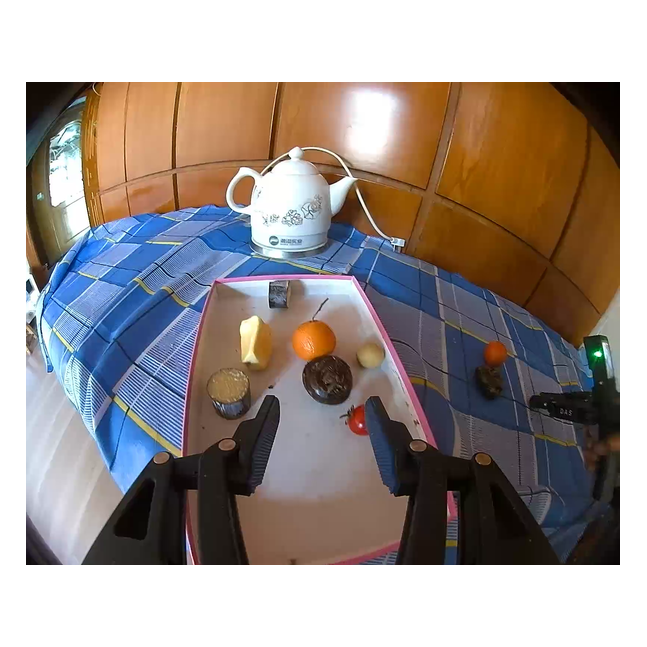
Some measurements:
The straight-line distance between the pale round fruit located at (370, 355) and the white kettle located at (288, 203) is 26.3 cm.
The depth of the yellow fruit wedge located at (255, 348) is 19.1 cm.
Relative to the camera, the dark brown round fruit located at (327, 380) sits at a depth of 18.7 cm.
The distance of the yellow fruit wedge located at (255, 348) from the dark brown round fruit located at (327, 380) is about 6.7 cm.
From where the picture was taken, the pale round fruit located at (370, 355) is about 21.9 cm away.
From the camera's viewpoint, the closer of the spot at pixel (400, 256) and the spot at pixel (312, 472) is the spot at pixel (312, 472).
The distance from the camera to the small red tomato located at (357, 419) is 17.0 cm.
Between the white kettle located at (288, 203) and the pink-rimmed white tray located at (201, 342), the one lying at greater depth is the white kettle.
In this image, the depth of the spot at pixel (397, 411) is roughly 19.7 cm.
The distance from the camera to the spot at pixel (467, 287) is 42.0 cm.
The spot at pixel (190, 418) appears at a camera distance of 15.0 cm.
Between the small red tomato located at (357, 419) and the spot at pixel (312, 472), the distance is 5.5 cm.
